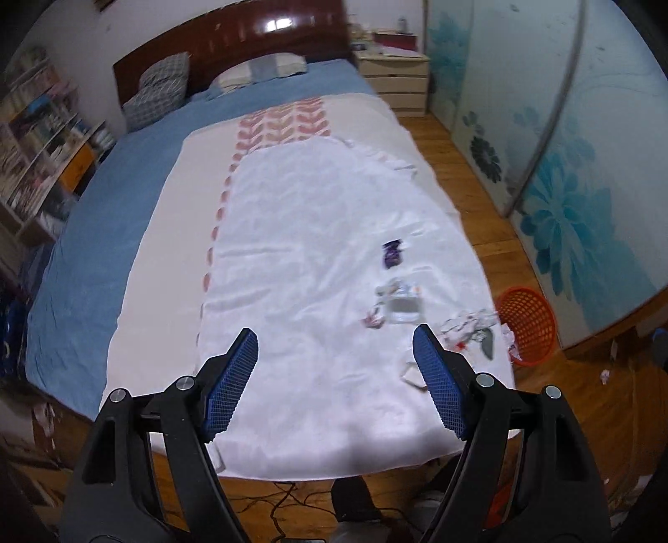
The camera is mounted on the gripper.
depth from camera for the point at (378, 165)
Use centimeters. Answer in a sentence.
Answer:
From the viewpoint of this photo, the point at (378, 165) is 55.2 cm away.
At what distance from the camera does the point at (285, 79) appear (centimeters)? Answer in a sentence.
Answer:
The estimated depth of the point at (285, 79) from the camera is 100.0 cm.
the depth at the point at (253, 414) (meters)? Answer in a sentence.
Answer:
The distance from the camera to the point at (253, 414) is 0.317 m.
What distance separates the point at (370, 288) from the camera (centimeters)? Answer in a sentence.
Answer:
The distance from the camera to the point at (370, 288) is 41.3 cm.
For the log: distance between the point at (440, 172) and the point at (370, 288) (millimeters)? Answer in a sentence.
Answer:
The real-world distance between the point at (440, 172) and the point at (370, 288) is approximately 1096 mm.
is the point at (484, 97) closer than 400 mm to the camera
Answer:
no
